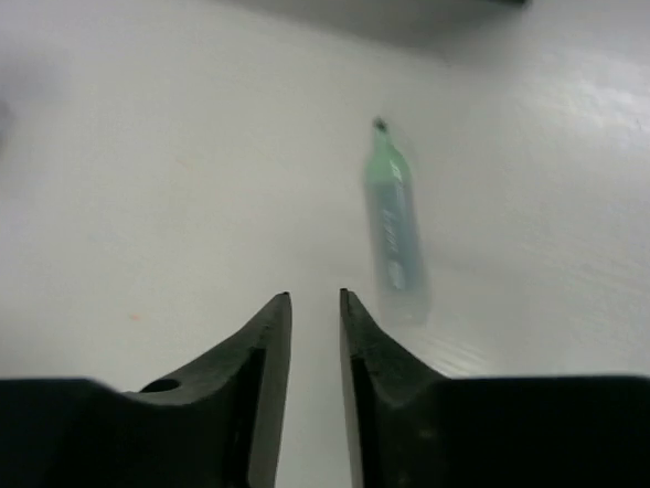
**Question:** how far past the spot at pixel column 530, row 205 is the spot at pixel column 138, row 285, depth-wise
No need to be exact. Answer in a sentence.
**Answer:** From the viewpoint, the spot at pixel column 138, row 285 is farther than the spot at pixel column 530, row 205 by approximately 0.11m.

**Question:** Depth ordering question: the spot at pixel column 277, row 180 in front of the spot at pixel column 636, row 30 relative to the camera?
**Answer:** nope

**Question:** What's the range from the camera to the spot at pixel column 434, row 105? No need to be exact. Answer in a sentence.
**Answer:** The depth of the spot at pixel column 434, row 105 is 0.20m.

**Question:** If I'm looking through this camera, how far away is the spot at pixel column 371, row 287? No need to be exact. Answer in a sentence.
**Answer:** Looking through the camera, the spot at pixel column 371, row 287 is about 0.23m away.

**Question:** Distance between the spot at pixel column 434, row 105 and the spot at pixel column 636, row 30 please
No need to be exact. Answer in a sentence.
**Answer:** distance from the spot at pixel column 434, row 105 to the spot at pixel column 636, row 30 is roughly 0.08m

